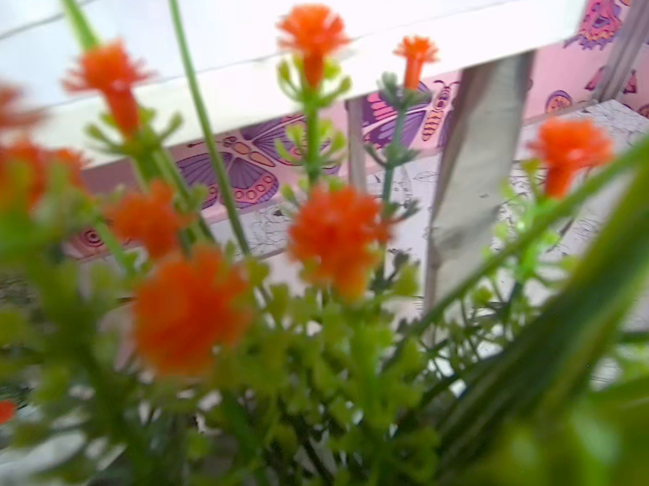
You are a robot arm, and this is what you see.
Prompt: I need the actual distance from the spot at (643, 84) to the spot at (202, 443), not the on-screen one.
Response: 0.894 m

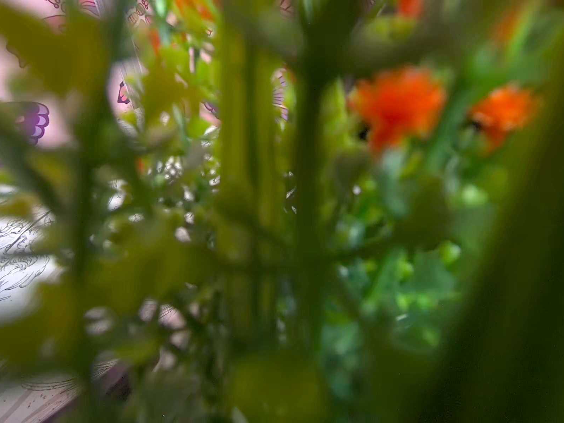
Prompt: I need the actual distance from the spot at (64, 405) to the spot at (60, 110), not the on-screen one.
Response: 0.238 m

